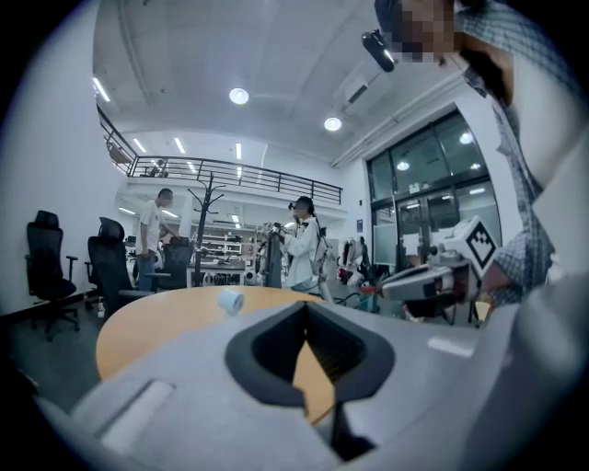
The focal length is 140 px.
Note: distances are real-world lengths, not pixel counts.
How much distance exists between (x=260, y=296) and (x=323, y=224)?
5.27 metres

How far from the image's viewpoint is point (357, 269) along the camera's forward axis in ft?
11.05

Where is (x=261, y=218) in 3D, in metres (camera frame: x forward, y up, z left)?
(5.149, 0.563, 1.361)

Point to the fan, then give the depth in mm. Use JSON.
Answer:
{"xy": [230, 301], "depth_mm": 394}

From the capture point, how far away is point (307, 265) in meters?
1.51

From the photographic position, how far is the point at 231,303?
1.282 ft

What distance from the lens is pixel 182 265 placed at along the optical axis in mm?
1637

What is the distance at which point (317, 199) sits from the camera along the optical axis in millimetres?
5127

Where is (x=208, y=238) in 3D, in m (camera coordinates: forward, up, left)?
(5.059, -0.221, 3.613)

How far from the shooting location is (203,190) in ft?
11.49

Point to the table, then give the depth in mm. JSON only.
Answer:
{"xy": [267, 299], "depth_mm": 745}

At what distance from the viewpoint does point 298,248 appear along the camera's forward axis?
53.27 inches

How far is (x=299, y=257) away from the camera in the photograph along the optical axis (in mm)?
1460
